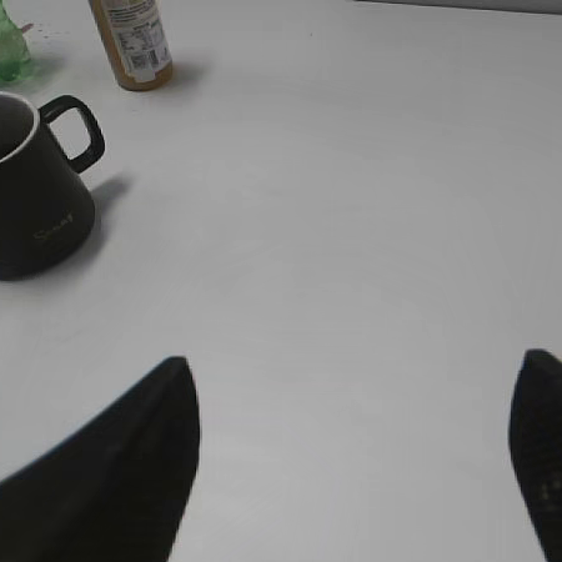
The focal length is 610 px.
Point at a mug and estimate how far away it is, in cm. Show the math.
Pixel: (28, 202)
Edges: (33, 106), (33, 272)
Size in pixels = 272 - 106 = 166 px
Real size: about 10.5 cm
Depth = focal length * real size / size in pixels = 610 * 10.5 / 166 = 38.6 cm
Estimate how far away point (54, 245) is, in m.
0.400
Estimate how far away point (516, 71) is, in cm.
55.3
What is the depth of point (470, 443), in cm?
33.3
